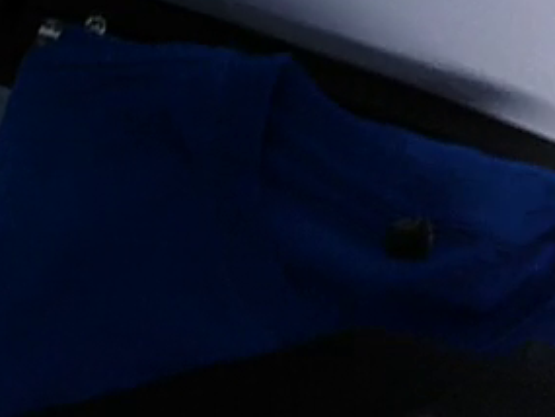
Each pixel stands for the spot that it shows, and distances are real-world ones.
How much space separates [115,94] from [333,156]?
79mm

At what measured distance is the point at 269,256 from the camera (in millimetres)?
228

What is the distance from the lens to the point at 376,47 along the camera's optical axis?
12.58 inches

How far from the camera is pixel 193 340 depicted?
21.6 centimetres

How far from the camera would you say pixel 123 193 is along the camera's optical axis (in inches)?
8.61

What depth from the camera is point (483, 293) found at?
239 mm

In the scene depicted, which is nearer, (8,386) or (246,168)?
(8,386)

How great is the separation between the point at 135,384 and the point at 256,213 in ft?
0.229

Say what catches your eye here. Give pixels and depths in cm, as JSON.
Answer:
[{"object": "royal-blue tee", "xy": [187, 227], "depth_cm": 22.2}]

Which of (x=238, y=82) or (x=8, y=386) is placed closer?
(x=8, y=386)

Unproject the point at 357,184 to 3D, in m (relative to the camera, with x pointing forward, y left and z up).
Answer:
(0.236, -0.028, 0.008)

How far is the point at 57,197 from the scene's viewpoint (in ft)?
0.701

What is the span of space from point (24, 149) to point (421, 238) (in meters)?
0.141

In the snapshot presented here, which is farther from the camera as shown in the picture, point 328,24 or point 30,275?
point 328,24

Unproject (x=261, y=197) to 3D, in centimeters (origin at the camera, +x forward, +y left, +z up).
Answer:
(23.0, 0.5, 0.4)

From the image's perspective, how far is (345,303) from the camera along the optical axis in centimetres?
23.0

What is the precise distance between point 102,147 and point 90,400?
0.085 m

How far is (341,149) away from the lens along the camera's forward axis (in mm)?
237
